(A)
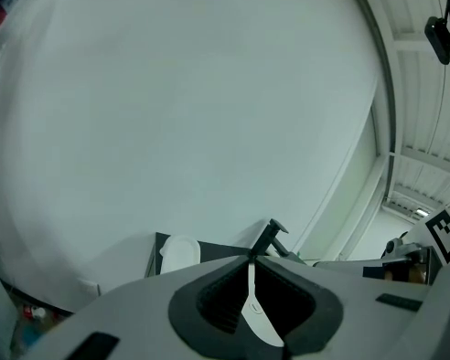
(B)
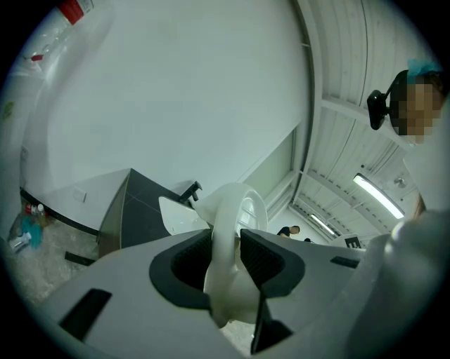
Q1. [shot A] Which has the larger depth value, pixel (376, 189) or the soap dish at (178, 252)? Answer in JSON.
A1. {"answer": "pixel (376, 189)"}

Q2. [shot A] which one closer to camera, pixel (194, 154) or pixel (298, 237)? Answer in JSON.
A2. {"answer": "pixel (194, 154)"}

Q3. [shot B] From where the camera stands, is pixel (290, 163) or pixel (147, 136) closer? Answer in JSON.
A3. {"answer": "pixel (147, 136)"}

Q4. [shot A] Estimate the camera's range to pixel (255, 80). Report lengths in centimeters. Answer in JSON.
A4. {"answer_cm": 34.2}

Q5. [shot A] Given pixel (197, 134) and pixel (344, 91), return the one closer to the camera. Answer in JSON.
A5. {"answer": "pixel (197, 134)"}

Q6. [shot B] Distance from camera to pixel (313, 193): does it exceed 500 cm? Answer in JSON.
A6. {"answer": false}

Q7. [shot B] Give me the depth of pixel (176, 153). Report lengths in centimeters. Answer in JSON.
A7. {"answer_cm": 57.1}

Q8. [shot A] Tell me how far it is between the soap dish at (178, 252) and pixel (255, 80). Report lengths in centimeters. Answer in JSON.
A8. {"answer_cm": 49.2}

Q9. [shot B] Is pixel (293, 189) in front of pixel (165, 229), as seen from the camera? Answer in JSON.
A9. {"answer": false}

